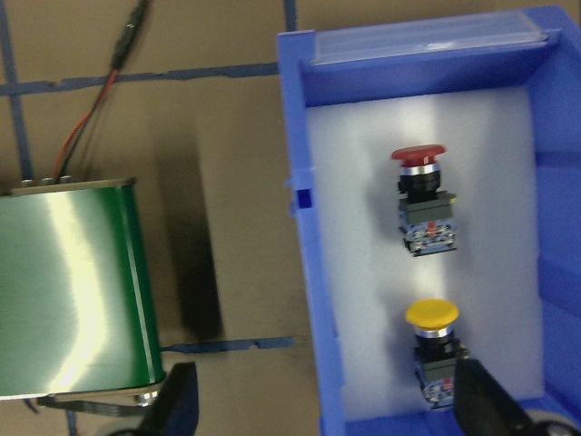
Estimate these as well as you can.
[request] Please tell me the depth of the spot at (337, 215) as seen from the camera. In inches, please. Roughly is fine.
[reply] 13
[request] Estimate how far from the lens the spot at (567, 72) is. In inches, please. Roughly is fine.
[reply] 11
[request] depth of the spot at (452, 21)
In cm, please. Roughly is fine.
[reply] 30
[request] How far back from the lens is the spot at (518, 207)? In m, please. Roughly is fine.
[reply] 0.33
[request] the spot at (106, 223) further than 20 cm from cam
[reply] Yes
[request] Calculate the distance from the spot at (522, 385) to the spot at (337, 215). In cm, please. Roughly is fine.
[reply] 21
